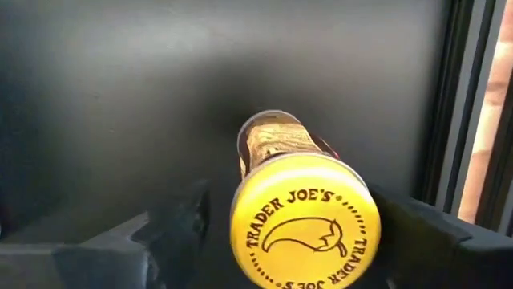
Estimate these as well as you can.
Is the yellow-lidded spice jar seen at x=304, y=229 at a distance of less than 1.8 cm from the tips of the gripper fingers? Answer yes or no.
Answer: No
